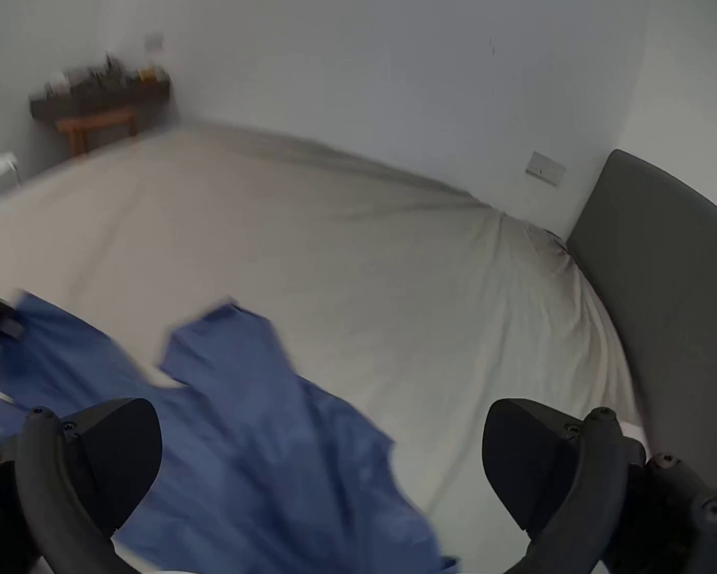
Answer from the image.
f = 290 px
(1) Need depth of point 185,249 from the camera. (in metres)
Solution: That's 0.52 metres.
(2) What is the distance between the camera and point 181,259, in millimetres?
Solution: Depth: 497 millimetres.
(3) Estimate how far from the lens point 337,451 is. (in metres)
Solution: About 0.33 metres.
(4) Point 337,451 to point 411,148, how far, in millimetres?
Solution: Roughly 1174 millimetres.
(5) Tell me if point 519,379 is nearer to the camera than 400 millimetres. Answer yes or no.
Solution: no
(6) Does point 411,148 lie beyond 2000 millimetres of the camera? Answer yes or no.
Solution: no
